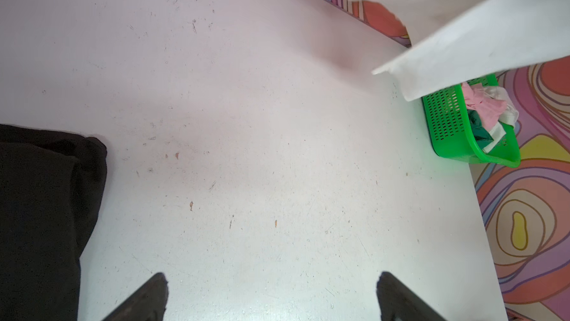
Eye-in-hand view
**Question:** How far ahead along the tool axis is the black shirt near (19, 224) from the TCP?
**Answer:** Roughly 7.4 centimeters.

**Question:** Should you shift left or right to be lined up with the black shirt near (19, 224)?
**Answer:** Left.

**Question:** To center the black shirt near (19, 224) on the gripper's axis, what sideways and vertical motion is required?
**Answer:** Left by 19.9 centimeters / down by 2.9 centimeters.

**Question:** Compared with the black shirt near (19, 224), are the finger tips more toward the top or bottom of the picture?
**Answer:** Bottom.

